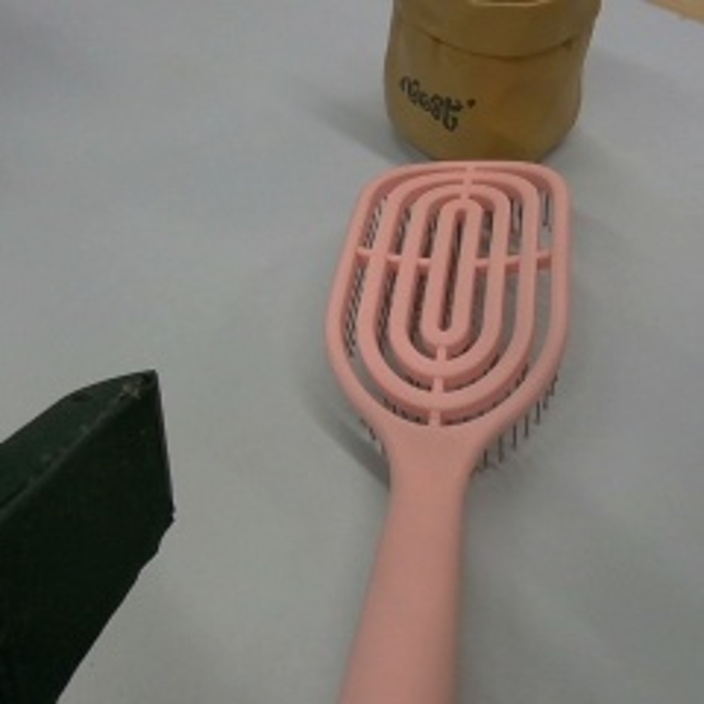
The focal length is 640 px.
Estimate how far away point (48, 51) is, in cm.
34.1
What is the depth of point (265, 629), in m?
0.171
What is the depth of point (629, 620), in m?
0.170
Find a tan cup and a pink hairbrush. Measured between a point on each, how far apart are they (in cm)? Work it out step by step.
Tan cup: at (485, 63), depth ≈ 22.5 cm
Pink hairbrush: at (450, 286), depth ≈ 20.1 cm
Gap in the image plane ≈ 8.3 cm
Depth gap = 22.5 − 20.1 = 2.4 cm
Straight-line distance = √(gap in the image plane² + depth gap²) = √(8.3² + 2.4²) = 8.6 cm
